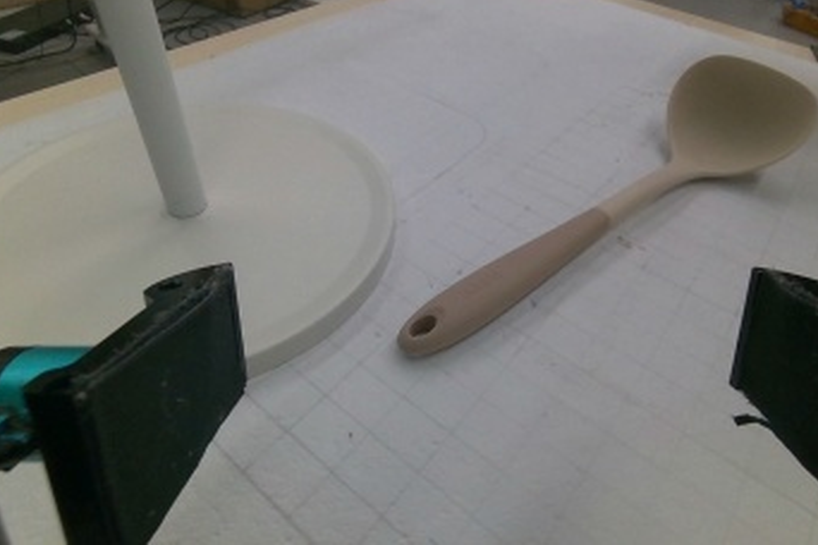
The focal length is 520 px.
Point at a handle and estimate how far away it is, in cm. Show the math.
Pixel: (472, 302)
Opposite edges: (493, 264), (517, 300)
Size in pixels = √((517 - 493)² + (300 - 264)²) = 43 px
Actual size ≈ 2.0 cm
Depth = focal length · actual size / size in pixels = 520 · 2.0 / 43 = 24.2 cm
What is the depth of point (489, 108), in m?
0.39
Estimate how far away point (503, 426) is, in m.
0.20
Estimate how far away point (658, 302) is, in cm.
25.6
